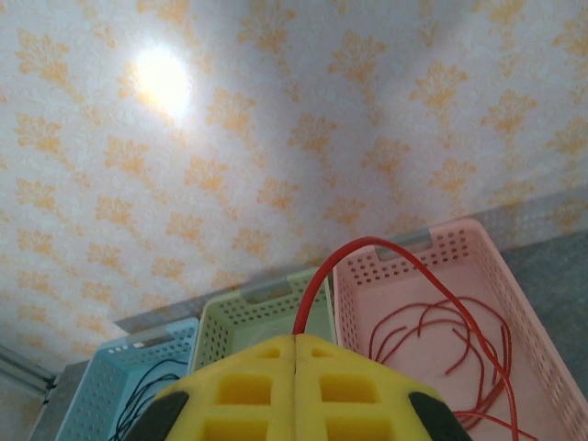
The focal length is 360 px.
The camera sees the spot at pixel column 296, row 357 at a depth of 7.6 cm.
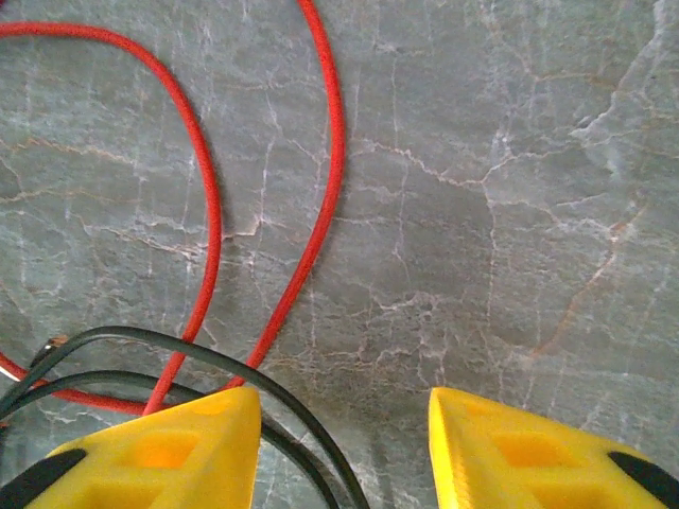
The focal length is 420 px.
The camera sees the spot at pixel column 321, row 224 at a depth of 10.6 cm.
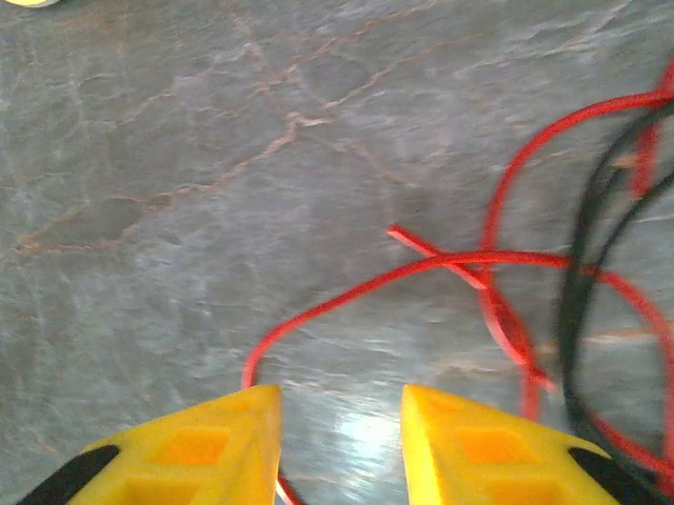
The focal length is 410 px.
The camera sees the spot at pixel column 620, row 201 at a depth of 11.6 cm.
